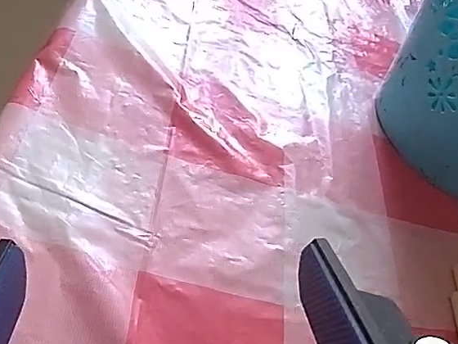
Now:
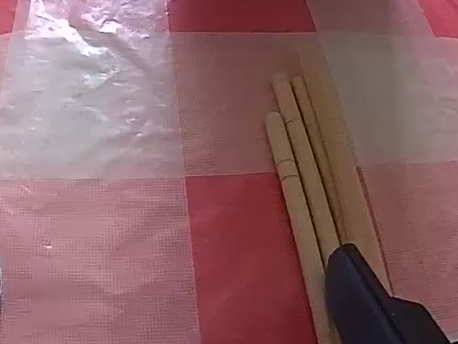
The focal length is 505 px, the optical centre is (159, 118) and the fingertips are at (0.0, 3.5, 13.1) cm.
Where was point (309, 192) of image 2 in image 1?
out of view
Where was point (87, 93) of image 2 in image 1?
[342, 253]
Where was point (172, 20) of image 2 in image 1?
[387, 207]
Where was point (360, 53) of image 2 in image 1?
out of view
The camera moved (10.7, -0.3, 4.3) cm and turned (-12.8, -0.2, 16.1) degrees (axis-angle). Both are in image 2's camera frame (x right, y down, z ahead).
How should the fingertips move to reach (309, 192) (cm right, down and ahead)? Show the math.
Match in image 1: out of view, so can't triangulate
Depth ≈ 14.0 cm
Right of the camera = (x − centre x) × depth / focal length = (309 − 159) × 14.0 / 505 = 4.2 cm
Down from the camera = (y − centre y) × depth / focal length = (192 − 118) × 14.0 / 505 = 2.1 cm
Offset = (right, down, depth) − fingertips = (4.2, 2.1, 14.0) − (0.0, 3.5, 13.1) = (4.2, -1.4, 0.9) cm
Would the fingertips close on that exact spot? maybe
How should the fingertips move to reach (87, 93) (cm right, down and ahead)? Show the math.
Match in image 1: (342, 253)
Lens distortion: too large to triangulate
Depth ≈ 15.7 cm
Right of the camera = (x − centre x) × depth / focal length = (87 − 159) × 15.7 / 505 = -2.2 cm
Down from the camera = (y − centre y) × depth / focal length = (93 − 118) × 15.7 / 505 = -0.8 cm
Offset = (right, down, depth) − fingertips = (-2.2, -0.8, 15.7) − (0.0, 3.5, 13.1) = (-2.2, -4.3, 2.6) cm
Would the fingertips close on that exact spot? no
